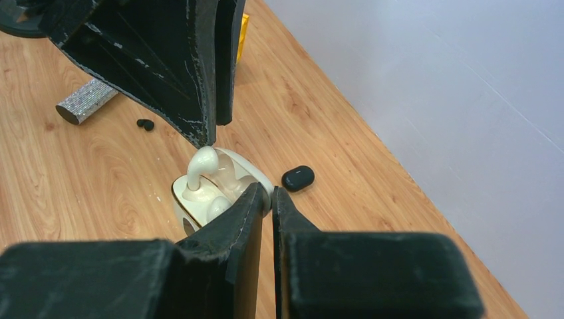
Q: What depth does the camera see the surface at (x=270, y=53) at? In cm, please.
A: 71.2 cm.
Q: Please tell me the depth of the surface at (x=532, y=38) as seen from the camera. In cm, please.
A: 41.4 cm.
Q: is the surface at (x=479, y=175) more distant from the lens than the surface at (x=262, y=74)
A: Nope.
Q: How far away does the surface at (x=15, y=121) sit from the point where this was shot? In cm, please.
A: 41.2 cm.
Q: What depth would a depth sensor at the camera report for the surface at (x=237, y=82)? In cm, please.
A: 61.5 cm.
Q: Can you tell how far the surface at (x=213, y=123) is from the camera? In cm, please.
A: 14.9 cm.
